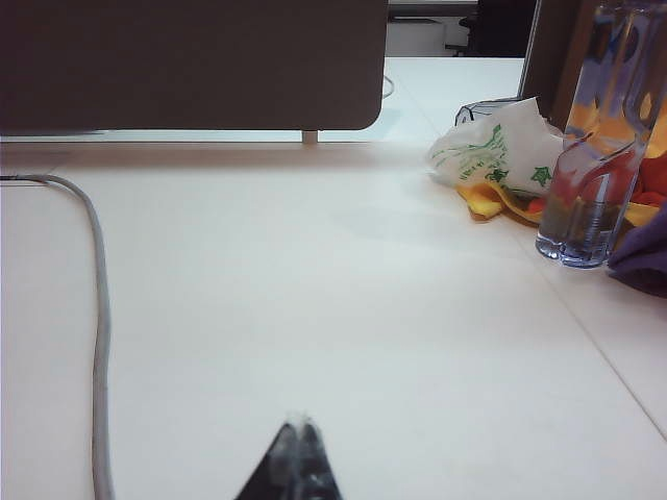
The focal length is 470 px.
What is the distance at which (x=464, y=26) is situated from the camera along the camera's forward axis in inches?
127.73

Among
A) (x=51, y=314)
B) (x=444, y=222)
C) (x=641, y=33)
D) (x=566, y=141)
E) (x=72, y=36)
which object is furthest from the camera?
(x=72, y=36)

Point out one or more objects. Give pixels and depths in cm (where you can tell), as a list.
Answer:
- clear bottle (599, 136)
- plastic bag (490, 146): 49.5 cm
- cable (100, 314)

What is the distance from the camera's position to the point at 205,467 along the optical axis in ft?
0.82

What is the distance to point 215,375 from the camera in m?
0.30

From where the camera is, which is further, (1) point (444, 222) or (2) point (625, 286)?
(1) point (444, 222)

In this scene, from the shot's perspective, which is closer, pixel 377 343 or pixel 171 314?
pixel 377 343

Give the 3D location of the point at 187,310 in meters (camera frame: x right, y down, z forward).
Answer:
(-0.115, 0.047, 0.360)

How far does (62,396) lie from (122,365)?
37mm

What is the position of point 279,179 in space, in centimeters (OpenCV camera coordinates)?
(-7.3, -8.4, 57.6)

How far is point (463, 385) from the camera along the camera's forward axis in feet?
0.98

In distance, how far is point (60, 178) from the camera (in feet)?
1.83

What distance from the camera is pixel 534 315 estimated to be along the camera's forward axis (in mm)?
359

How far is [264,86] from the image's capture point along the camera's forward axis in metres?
0.61

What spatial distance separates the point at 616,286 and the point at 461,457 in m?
0.23

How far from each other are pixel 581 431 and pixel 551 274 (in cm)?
16.4

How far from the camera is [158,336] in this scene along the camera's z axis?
1.097ft

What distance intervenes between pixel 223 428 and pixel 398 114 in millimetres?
670
